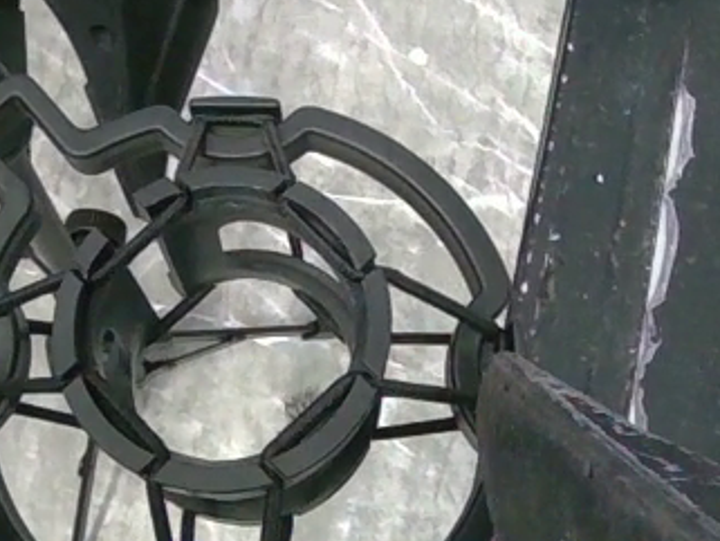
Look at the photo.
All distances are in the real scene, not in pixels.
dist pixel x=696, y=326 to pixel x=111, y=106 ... 33.0 cm
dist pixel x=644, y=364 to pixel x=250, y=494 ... 36.8 cm
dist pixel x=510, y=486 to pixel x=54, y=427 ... 37.0 cm
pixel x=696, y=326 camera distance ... 50.1 cm
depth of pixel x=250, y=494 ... 15.8 cm
